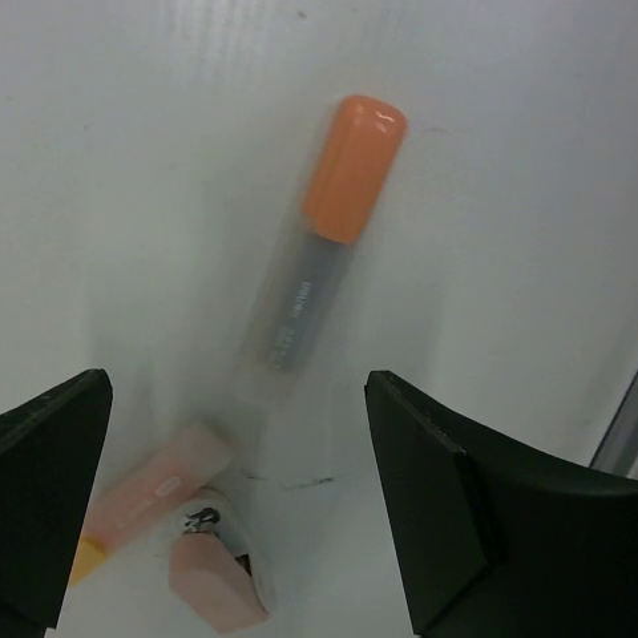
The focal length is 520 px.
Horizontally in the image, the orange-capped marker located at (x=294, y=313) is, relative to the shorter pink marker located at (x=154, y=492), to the right.
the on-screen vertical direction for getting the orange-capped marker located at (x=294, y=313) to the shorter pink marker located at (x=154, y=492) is down
